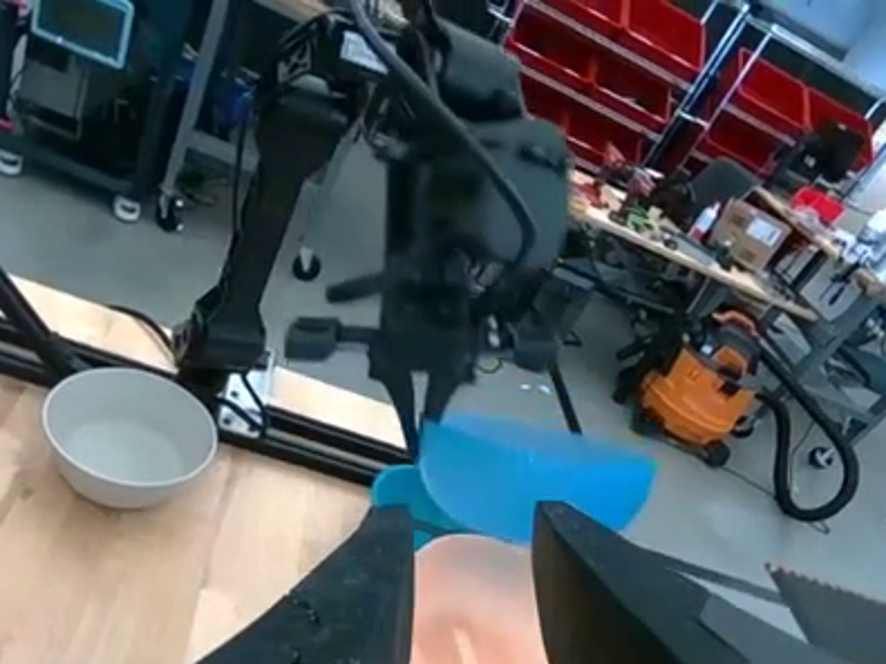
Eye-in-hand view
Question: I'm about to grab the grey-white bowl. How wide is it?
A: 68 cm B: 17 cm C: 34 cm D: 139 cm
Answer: B: 17 cm

